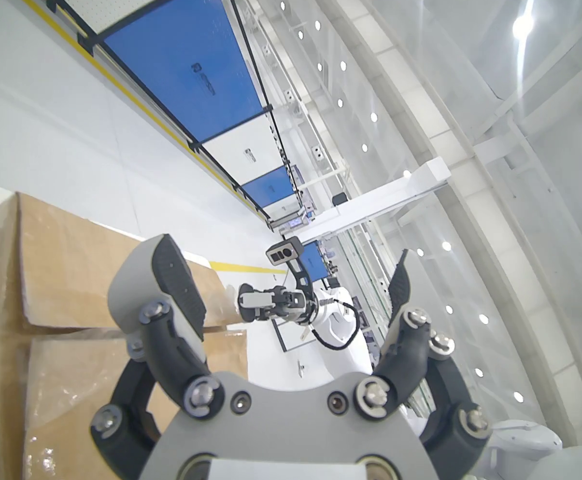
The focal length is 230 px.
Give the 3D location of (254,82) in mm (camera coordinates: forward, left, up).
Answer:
(2378, 387, 1654)

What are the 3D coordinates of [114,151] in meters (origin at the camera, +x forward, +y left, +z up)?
(1.427, 1.141, 0.569)

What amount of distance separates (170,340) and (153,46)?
255.6cm

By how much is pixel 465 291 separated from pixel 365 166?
4.273 m

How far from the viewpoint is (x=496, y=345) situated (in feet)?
16.824

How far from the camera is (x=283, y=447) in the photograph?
0.051 metres

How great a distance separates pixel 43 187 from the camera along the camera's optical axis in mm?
894

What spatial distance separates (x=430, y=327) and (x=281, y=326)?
3309 mm

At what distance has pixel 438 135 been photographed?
4790mm

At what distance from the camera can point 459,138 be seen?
4.713m

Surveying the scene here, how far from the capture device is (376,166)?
6724 millimetres

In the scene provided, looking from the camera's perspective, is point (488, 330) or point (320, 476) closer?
point (320, 476)

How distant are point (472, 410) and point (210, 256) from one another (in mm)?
2306

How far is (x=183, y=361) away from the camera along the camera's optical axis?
0.224ft

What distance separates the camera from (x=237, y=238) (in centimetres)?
322.1

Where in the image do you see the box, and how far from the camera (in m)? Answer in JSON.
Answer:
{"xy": [72, 255], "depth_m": 0.190}

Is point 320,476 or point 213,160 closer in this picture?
point 320,476

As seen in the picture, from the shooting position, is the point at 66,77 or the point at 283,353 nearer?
the point at 66,77
